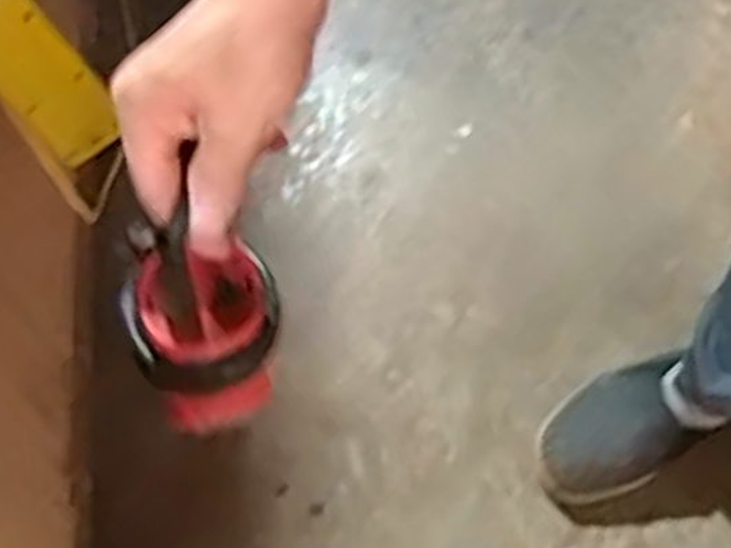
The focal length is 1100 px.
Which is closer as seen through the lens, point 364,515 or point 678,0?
point 364,515

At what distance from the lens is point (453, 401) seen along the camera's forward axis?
116.1 cm

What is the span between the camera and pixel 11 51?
83.5cm

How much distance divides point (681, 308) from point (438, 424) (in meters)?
0.300

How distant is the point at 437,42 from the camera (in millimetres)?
1423

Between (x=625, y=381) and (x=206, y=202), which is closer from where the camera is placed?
(x=206, y=202)

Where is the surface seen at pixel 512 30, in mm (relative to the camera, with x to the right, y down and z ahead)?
(193, -320, 1415)

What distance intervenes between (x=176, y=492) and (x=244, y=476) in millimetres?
71

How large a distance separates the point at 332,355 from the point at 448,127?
0.325 metres

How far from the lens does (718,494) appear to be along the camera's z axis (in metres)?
1.098

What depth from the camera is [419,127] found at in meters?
1.350

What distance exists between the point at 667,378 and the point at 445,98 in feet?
1.577

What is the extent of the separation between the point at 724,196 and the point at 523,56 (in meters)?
0.308

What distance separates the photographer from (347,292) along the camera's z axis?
1.244 metres

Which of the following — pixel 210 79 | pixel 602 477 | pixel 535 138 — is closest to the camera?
pixel 210 79

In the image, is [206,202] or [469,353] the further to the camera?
[469,353]

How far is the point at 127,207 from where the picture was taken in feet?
4.094

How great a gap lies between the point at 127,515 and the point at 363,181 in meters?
0.455

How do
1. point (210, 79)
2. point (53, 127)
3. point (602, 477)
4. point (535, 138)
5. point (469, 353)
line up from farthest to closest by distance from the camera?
point (535, 138)
point (469, 353)
point (602, 477)
point (53, 127)
point (210, 79)

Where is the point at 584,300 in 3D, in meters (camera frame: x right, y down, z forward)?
(0.242, 0.028, 1.222)

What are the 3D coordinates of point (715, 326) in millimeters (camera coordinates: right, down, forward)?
(329, 48, 1044)

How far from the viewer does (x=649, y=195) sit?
1.284m

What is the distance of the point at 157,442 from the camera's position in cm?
117.9
